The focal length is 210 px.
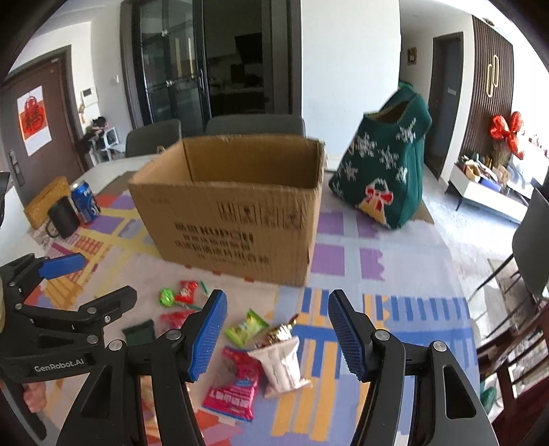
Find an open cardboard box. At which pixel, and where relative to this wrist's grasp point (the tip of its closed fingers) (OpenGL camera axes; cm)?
(237, 213), offset (-4.0, 5.9, -7.1)

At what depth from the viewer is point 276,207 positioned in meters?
0.185

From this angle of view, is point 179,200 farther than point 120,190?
No

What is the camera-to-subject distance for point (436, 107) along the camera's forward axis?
82.28 inches

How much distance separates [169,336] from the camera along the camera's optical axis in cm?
7.1

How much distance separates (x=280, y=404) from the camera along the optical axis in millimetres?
168

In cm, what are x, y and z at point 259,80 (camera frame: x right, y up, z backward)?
(-30.2, 254.7, -277.2)

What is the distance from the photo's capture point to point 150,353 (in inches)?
2.53

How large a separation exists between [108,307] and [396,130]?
410mm

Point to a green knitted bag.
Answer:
(384, 165)

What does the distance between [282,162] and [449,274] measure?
338 mm

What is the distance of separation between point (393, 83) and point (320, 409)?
4.881 ft

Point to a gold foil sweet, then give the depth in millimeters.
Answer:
[278, 333], 212 millimeters

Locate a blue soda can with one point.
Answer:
(86, 202)

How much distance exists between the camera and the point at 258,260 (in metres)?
0.248

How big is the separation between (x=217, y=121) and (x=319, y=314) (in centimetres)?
71.7

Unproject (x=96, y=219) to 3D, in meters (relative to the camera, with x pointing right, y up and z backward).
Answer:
(-0.493, 0.047, -0.418)

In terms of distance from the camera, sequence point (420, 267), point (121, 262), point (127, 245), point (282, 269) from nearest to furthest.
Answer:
point (282, 269)
point (420, 267)
point (121, 262)
point (127, 245)

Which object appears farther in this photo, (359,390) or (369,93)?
(369,93)

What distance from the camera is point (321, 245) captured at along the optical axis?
13.09 inches

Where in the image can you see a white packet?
[281, 364]

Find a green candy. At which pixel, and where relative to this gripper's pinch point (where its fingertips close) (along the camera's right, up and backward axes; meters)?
(246, 326), offset (-0.037, -0.067, -0.096)

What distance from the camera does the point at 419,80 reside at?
7.088 ft
